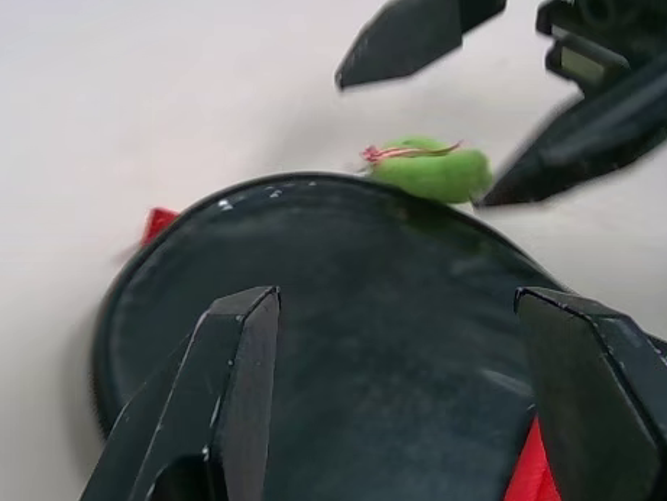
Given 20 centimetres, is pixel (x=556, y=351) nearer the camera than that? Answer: Yep.
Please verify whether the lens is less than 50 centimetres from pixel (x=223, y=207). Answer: Yep.
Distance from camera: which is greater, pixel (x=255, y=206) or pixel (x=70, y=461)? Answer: pixel (x=255, y=206)
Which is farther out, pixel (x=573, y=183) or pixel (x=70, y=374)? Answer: pixel (x=70, y=374)
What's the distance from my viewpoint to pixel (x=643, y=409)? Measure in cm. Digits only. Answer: 6.4
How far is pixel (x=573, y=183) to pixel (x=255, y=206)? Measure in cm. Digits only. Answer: 14.8
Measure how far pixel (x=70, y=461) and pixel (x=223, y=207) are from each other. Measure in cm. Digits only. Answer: 11.8
